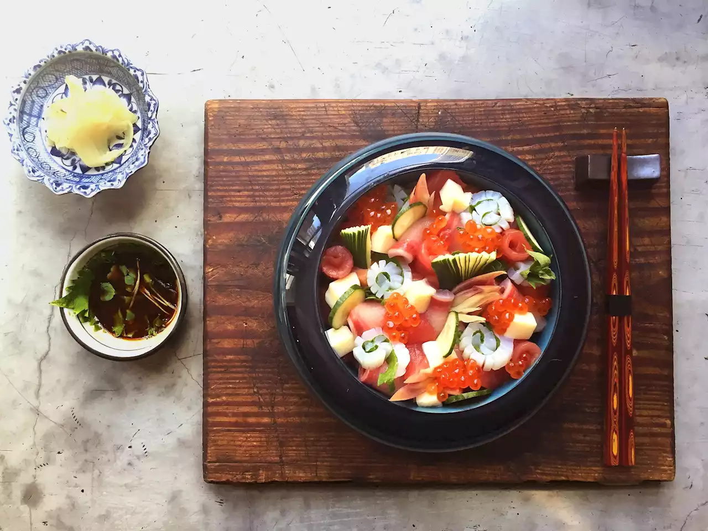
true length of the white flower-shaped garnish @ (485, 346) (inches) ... 1.3
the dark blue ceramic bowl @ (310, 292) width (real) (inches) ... 8.2
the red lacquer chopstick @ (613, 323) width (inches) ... 0.3
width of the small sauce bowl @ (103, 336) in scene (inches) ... 3.6
